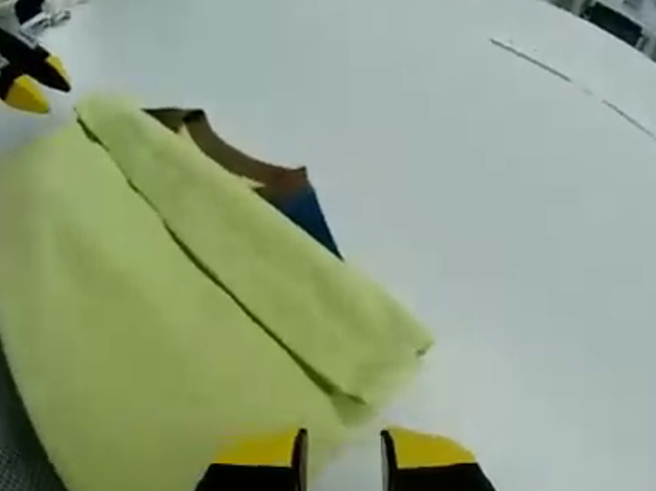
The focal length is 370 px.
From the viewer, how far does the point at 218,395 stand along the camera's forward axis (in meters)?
0.138

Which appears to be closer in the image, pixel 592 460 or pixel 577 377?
pixel 592 460

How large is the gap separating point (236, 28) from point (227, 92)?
0.191 meters

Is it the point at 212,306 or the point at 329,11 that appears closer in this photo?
the point at 212,306

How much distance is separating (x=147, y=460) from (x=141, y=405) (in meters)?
0.025

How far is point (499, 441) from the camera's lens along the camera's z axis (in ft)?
0.421

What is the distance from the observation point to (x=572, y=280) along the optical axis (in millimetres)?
178

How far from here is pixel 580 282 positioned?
0.177 metres

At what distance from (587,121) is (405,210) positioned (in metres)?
0.261

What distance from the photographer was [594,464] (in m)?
0.115

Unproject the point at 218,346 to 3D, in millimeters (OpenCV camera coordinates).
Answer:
(-48, 44, 152)

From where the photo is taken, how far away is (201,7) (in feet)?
1.632

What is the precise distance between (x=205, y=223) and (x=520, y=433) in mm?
189

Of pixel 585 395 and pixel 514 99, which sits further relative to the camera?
pixel 514 99

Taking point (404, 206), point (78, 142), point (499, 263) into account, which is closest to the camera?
point (499, 263)

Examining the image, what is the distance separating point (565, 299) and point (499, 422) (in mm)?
83

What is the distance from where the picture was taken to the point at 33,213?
7.81 inches

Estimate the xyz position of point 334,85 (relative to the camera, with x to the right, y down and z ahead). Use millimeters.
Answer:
(5, -140, 299)

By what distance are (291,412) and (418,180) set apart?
0.156m

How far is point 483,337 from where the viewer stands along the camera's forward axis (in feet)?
0.522

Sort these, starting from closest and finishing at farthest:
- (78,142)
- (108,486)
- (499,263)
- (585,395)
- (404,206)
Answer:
(108,486), (585,395), (499,263), (404,206), (78,142)

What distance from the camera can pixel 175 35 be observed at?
1.358ft

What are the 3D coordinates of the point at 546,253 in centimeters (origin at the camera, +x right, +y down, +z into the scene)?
(12.9, 0.3, 19.0)
